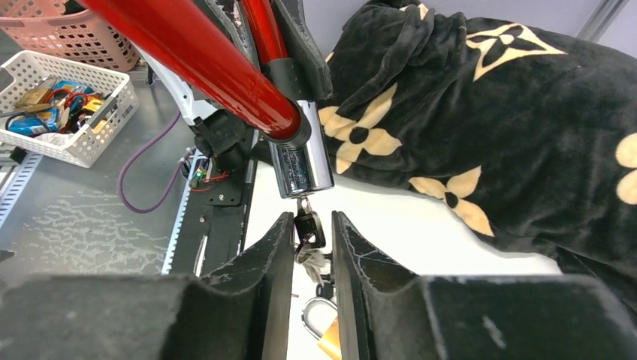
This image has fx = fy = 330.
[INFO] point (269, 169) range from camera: 0.64 meters
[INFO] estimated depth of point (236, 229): 0.58 meters
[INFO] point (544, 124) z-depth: 0.43 meters
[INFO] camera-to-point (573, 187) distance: 0.43 meters
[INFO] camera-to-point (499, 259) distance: 0.52 meters
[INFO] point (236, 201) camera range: 0.60 meters
